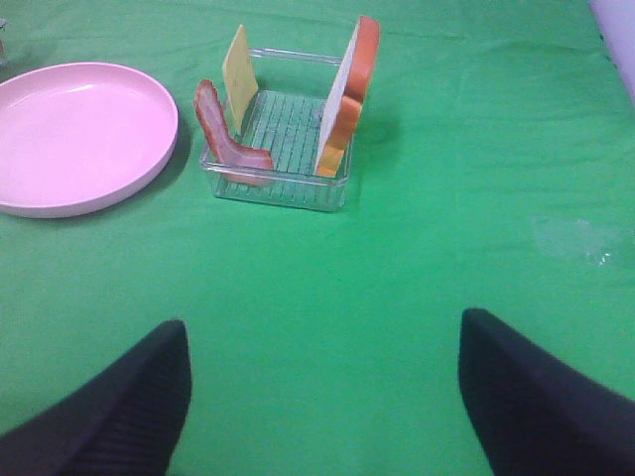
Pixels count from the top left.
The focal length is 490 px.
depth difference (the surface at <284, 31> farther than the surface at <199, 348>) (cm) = 29.2
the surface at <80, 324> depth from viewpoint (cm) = 37.9
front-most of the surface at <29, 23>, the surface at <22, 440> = surface at <22, 440>
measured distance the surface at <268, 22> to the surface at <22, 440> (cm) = 67.3
